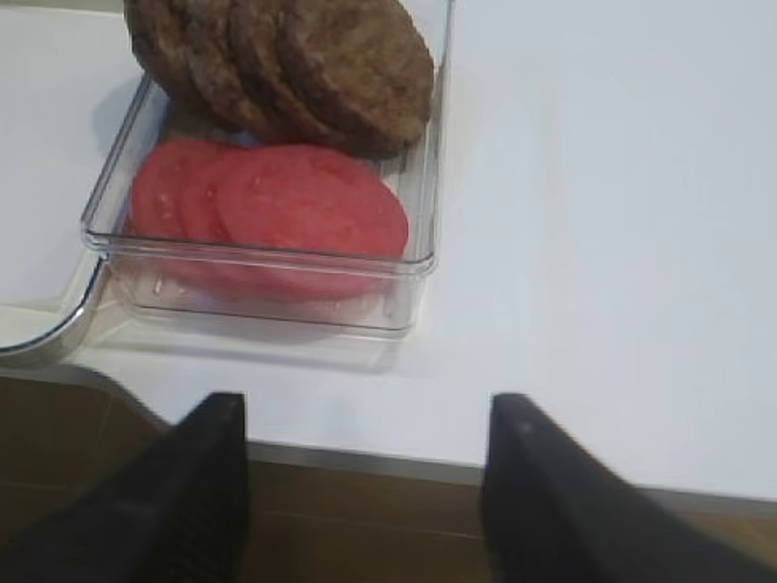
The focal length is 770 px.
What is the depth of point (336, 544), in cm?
105.2
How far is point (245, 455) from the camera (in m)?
0.118
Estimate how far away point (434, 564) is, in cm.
103.8
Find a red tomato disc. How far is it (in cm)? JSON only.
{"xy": [286, 196], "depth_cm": 31.8}
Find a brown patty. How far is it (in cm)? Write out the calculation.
Position in the image: (353, 53)
Edge pixels: (286, 11), (431, 104)
Size in pixels = sqrt((431 - 286)^2 + (104 - 11)^2) = 172 px
Physical size: about 7.9 cm
Depth = focal length * physical size / size in pixels = 770 * 7.9 / 172 = 35.4 cm
